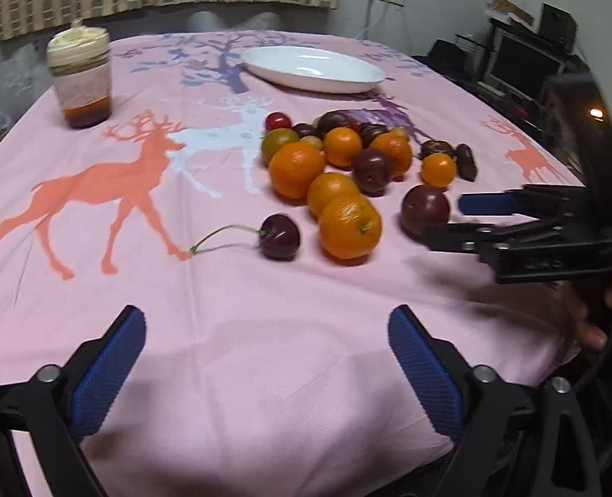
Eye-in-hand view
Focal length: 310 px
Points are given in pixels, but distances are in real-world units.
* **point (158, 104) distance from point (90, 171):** 0.161 m
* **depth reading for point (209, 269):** 0.185 m
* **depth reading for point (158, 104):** 0.339 m
